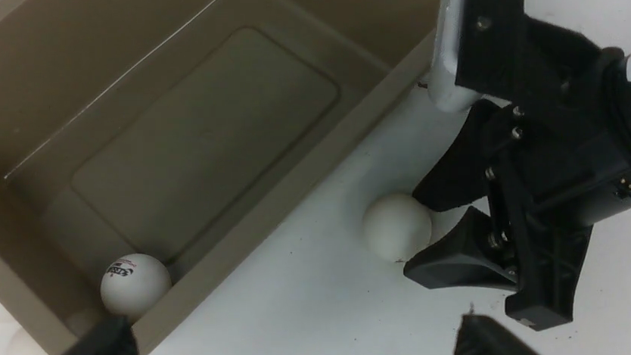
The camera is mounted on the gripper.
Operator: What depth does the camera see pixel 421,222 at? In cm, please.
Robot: It's 39.3 centimetres away.
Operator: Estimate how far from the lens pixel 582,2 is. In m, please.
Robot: Estimated at 0.500 metres.
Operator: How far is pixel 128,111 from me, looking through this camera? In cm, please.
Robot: Somewhere near 47.7 centimetres.
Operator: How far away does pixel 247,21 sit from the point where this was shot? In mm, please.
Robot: 510 millimetres, roughly.
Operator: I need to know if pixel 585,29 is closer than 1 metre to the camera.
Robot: yes
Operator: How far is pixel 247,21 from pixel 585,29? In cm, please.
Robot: They're about 23.9 centimetres apart.
